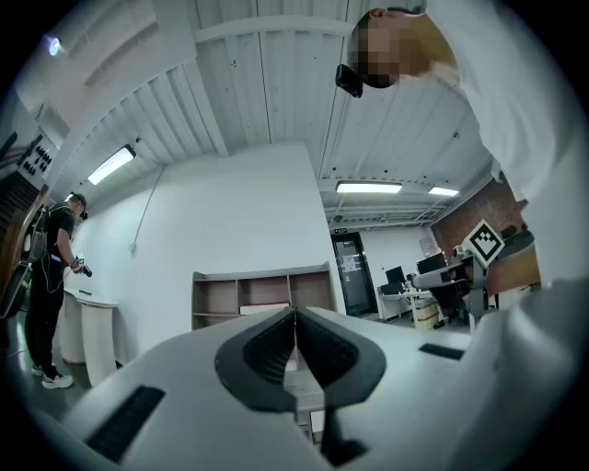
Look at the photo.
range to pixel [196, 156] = 1562 mm
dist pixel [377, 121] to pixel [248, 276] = 2320 mm
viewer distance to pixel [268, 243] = 1019 mm
